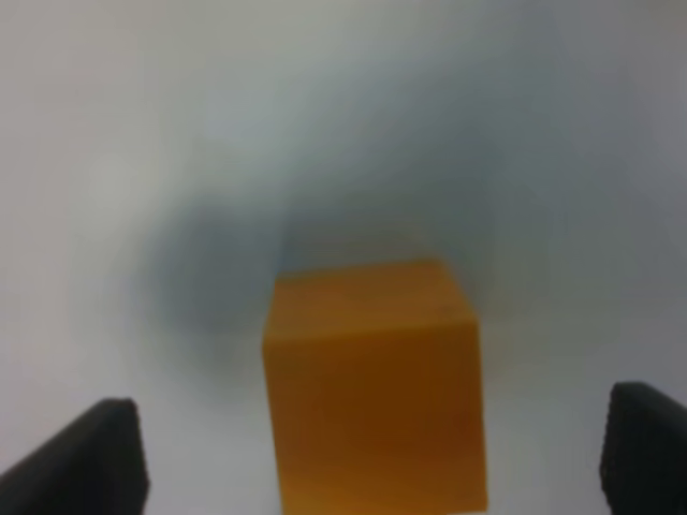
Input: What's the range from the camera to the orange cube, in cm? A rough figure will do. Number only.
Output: 12
